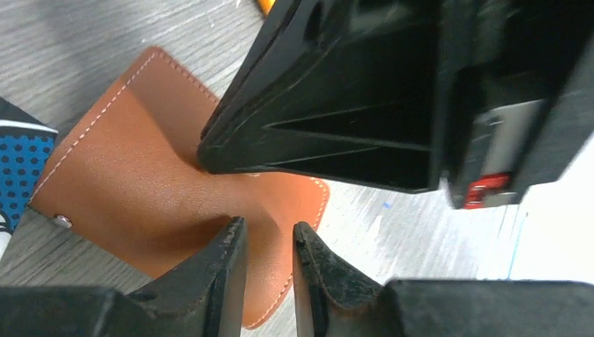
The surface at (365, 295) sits 76 millimetres from the camera.
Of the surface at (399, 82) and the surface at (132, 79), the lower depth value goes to the surface at (399, 82).
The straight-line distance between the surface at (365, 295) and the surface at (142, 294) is 45 millimetres.
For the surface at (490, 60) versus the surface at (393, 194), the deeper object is the surface at (393, 194).
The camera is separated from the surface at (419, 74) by 93 millimetres.
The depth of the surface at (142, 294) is 74 millimetres.
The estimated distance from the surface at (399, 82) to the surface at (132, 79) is 93 millimetres.
